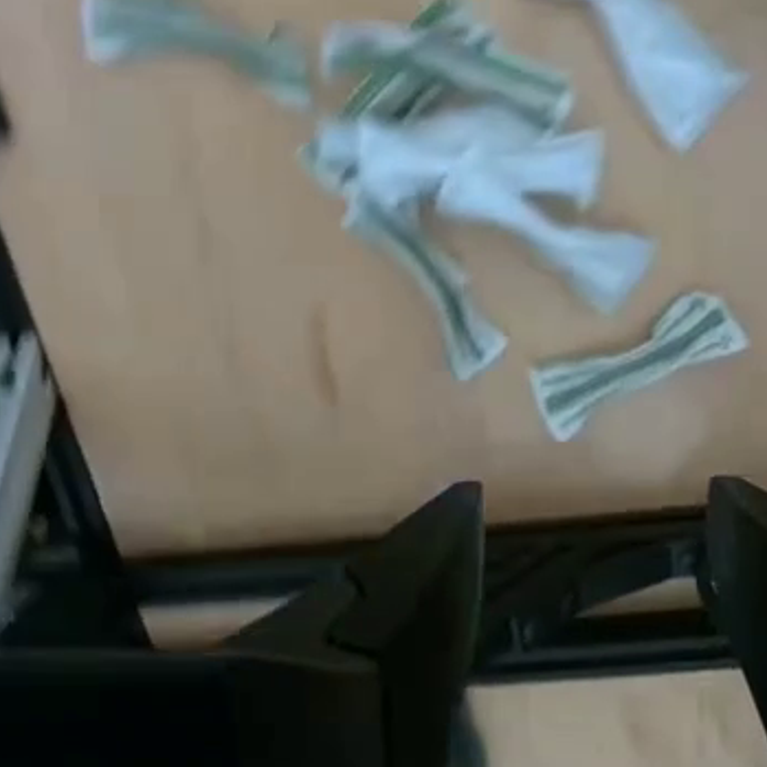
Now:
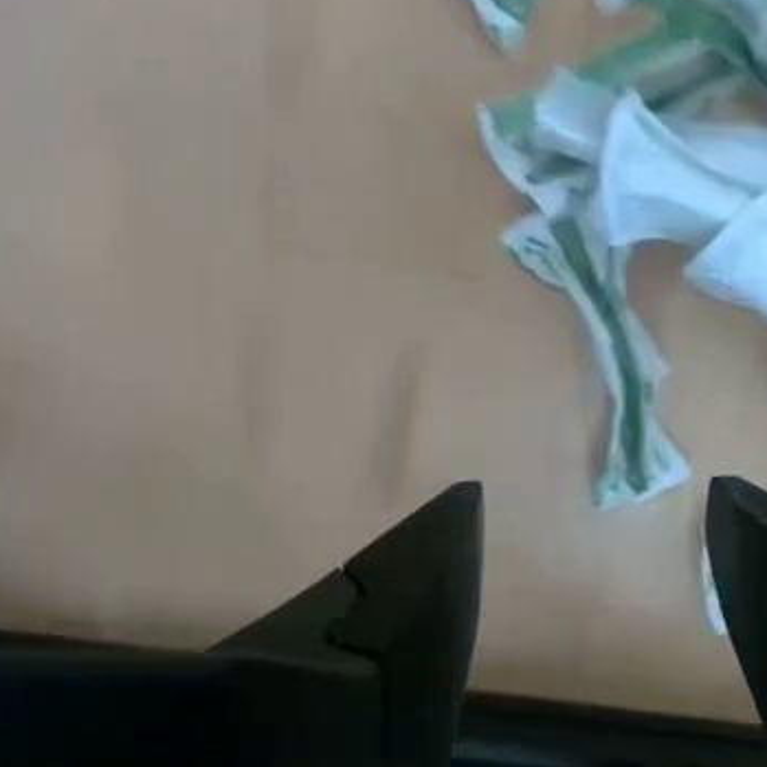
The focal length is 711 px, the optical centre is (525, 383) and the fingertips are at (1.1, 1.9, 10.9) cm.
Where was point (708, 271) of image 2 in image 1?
[446, 207]
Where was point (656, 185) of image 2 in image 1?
[392, 165]
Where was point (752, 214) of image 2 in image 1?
[462, 164]
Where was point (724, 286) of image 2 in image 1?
[460, 214]
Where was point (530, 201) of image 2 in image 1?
[344, 197]
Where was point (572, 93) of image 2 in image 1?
[337, 125]
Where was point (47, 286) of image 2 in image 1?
[97, 328]
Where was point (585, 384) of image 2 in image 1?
[420, 301]
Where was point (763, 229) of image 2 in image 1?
[473, 171]
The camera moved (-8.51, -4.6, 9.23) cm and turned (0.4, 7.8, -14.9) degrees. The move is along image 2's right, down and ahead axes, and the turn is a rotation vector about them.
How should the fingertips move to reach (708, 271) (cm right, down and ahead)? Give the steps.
In image 1: (446, 207)
Lens distortion: small
Corrected for the turn = (446, 207) rotated by (-0.4, -7.8, 14.9) degrees = (396, 181)
Disparity in x = 396 - 708 = -312 px
Pixels from centre = 396 - 525 = -129 px
Depth = (focal length * move right - pixels from centre * move ahead) / disparity = (711 * (-8.51) - (-129) * 9.23) / (-312) = (-6050.61 - (-1190.67)) / (-312) = -4859.94 / (-312) = 15.6 cm
Right of the camera = (x - centre x) * depth / focal length = (708 - 525) * 15.6 / 711 = 4.0 cm
Down from the camera = (y - centre y) * depth / focal length = (271 - 383) * 15.6 / 711 = -2.5 cm
From the fingertips = (right, down, depth) - fingertips = (4.0, -2.5, 15.6) - (1.1, 1.9, 10.9) = (2.9, -4.4, 4.7) cm
Between the fingers? no
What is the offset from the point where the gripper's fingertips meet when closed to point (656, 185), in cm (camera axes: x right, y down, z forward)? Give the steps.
In image 1: (392, 165)
Lens distortion: small
Corrected for the turn = (392, 165) rotated by (-0.4, -7.8, 14.9) degrees = (353, 124)
Disparity in x = 353 - 656 = -303 px
Pixels from centre = 353 - 525 = -172 px
Depth = (focal length * move right - pixels from centre * move ahead) / disparity = (711 * (-8.51) - (-172) * 9.23) / (-303) = (-6050.61 - (-1587.56)) / (-303) = -4463.05 / (-303) = 14.7 cm
Right of the camera = (x - centre x) * depth / focal length = (656 - 525) * 14.7 / 711 = 2.7 cm
Down from the camera = (y - centre y) * depth / focal length = (185 - 383) * 14.7 / 711 = -4.1 cm
From the fingertips = (right, down, depth) - fingertips = (2.7, -4.1, 14.7) - (1.1, 1.9, 10.9) = (1.6, -6.0, 3.8) cm
Between the fingers? no
